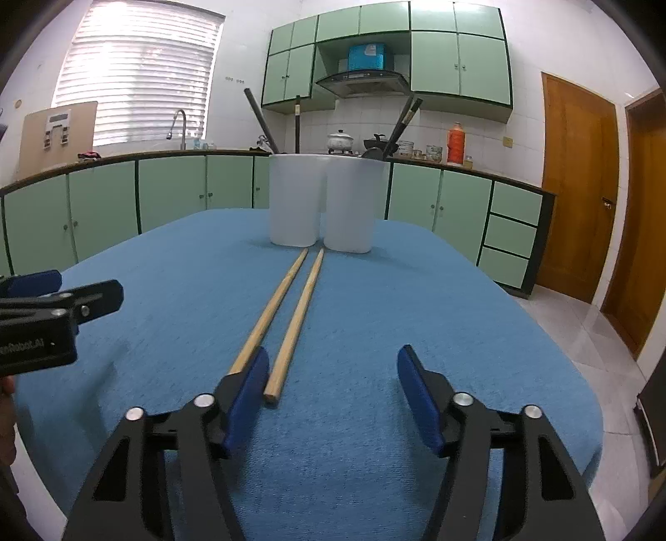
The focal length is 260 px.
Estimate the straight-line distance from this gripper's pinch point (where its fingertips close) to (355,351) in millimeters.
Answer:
24

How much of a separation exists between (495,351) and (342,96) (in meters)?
2.761

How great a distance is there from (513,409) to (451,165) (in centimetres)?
175.5

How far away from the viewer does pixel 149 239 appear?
0.345m

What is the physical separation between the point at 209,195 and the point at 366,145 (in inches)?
52.01

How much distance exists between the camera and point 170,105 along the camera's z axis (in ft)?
4.449

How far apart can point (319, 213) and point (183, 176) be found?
4.658 feet

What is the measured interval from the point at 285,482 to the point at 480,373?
0.124 meters

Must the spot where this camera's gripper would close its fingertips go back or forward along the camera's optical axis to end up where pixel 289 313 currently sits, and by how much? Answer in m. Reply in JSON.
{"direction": "forward", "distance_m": 0.053}

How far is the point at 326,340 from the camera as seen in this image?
0.517 feet

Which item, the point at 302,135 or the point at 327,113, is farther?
the point at 302,135

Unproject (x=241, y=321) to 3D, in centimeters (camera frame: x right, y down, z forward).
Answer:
(-6.3, 2.6, 16.7)

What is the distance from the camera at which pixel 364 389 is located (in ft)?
0.399

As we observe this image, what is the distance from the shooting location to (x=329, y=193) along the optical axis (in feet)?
1.031

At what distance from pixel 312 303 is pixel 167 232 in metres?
0.352

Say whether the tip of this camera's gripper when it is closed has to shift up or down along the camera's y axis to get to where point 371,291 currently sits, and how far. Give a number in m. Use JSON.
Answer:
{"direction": "up", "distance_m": 0.030}

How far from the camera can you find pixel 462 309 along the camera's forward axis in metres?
0.206

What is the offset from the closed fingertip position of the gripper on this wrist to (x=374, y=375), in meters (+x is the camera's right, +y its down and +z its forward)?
(0.021, 0.013, 0.002)

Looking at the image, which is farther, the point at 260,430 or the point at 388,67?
the point at 388,67

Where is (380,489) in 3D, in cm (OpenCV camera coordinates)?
(1.8, 7.7, 7.2)

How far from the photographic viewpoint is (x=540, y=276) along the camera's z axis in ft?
5.836

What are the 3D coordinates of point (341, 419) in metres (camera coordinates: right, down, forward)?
(0.004, 0.061, 0.104)

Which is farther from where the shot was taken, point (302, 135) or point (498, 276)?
point (302, 135)

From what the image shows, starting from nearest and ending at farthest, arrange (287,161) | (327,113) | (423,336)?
1. (423,336)
2. (287,161)
3. (327,113)

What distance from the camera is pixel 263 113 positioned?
2.218 metres

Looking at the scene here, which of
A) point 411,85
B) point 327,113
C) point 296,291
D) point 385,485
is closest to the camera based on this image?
point 385,485

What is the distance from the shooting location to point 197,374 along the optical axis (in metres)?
0.116
